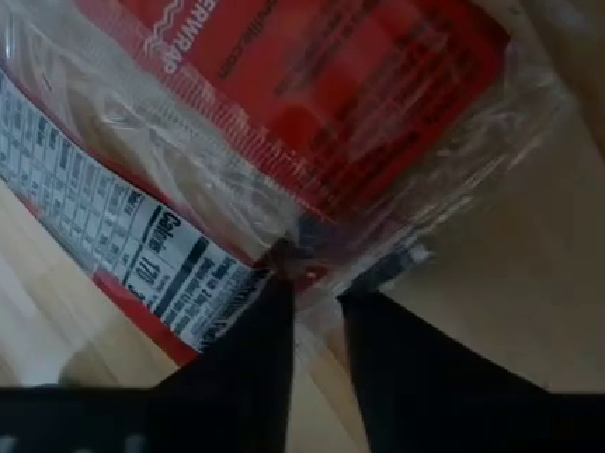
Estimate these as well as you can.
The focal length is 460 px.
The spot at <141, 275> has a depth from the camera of 11.2 cm.
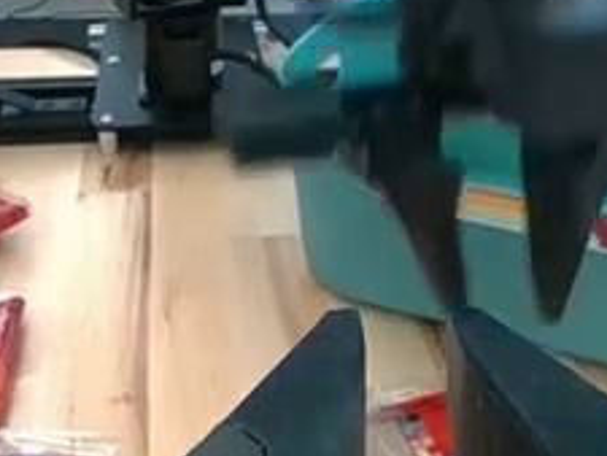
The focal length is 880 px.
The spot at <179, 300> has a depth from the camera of 45.9 cm.
